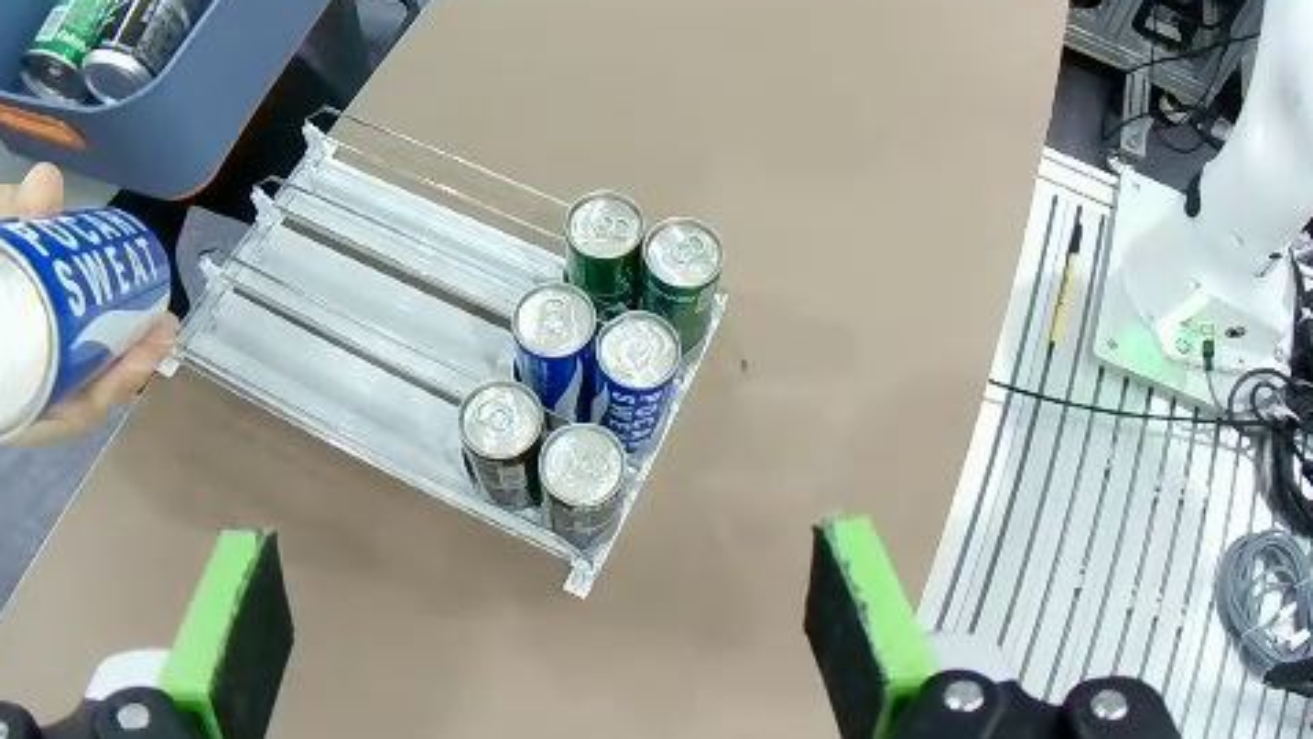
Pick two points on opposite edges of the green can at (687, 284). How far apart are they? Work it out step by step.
Real size ≈ 4.7 cm
Opposite edges: (644, 284), (718, 284)
Size in pixels = 718 - 644 = 74 px
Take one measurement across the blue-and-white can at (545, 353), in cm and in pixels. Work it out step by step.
Real size ≈ 4.5 cm
Opposite edges: (517, 353), (591, 353)
Size in pixels = 591 - 517 = 74 px
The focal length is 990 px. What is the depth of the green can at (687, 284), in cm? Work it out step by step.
Distance = focal length * real size / size in pixels = 990 * 4.7 / 74 = 62.9 cm
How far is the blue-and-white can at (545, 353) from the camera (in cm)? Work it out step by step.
Distance = focal length * real size / size in pixels = 990 * 4.5 / 74 = 60.2 cm
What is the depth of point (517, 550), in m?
0.666
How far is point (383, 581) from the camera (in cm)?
65.4
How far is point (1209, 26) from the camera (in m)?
1.838
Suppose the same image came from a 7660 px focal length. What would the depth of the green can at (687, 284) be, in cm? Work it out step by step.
Distance = focal length * real size / size in pixels = 7660 * 4.7 / 74 = 486.5 cm
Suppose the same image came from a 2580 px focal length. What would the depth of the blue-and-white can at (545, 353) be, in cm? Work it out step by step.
Distance = focal length * real size / size in pixels = 2580 * 4.5 / 74 = 156.9 cm
